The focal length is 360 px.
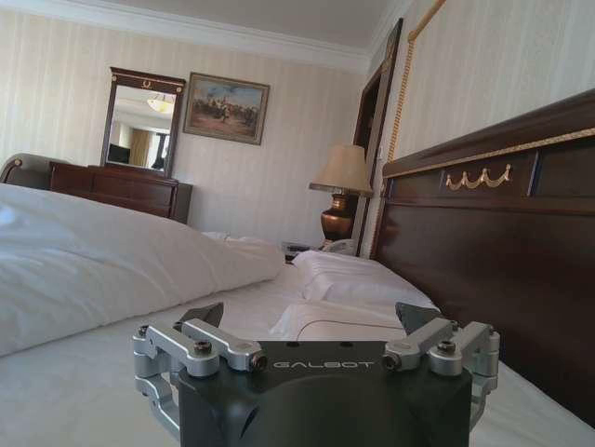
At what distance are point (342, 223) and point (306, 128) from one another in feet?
5.287

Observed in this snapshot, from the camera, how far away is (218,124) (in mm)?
3649

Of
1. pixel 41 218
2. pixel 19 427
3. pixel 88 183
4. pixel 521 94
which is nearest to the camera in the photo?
pixel 19 427

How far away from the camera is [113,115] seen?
3.591 m

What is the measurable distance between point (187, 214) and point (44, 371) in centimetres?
319.4

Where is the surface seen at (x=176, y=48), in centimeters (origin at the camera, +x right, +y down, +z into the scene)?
(-115.4, -175.7, 359.4)

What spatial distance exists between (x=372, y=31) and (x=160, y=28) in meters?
2.062

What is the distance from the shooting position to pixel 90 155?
3658 mm

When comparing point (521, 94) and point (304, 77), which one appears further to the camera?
point (304, 77)

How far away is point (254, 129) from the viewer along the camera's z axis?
3.660m

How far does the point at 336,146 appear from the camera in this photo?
2423 millimetres

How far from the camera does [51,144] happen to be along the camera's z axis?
3644 millimetres

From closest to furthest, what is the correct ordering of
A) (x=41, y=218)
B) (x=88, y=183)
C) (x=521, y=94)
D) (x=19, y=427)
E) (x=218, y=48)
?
(x=19, y=427), (x=41, y=218), (x=521, y=94), (x=88, y=183), (x=218, y=48)

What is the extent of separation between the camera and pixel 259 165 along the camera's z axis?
369.4cm

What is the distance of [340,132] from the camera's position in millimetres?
3680

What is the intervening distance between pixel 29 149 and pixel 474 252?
4.210 m

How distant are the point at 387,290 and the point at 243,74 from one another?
3113mm

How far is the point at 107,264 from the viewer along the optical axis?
72.9 centimetres

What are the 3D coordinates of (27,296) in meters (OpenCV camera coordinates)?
(-0.440, 0.118, 0.600)

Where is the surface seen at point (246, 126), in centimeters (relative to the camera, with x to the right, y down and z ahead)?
(-45.7, -100.0, 365.6)

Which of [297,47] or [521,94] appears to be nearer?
[521,94]

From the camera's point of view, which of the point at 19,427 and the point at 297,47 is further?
the point at 297,47

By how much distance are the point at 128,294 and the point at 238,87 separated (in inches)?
127.62
